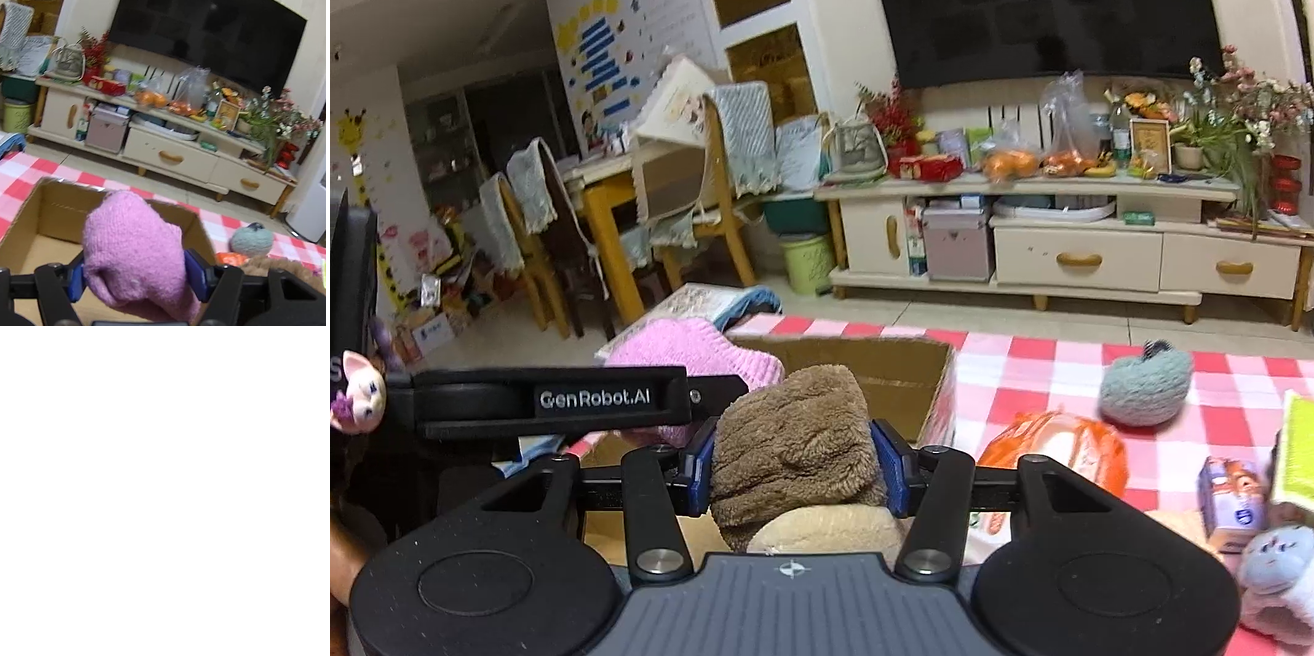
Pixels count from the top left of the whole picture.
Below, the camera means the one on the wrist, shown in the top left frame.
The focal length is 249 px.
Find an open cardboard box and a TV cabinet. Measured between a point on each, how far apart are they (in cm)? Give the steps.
Open cardboard box: at (49, 208), depth ≈ 29.9 cm
TV cabinet: at (175, 152), depth ≈ 133.7 cm
Difference across the image ≈ 40.0 cm
Depth difference = 133.7 − 29.9 = 103.8 cm
Distance = √(difference across the image² + depth difference²) = √(40.0² + 103.8²) = 111.2 cm
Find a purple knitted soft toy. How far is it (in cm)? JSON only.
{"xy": [132, 248], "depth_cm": 11.6}
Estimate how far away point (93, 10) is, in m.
1.20
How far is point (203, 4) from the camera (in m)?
1.09
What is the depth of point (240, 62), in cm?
125.8
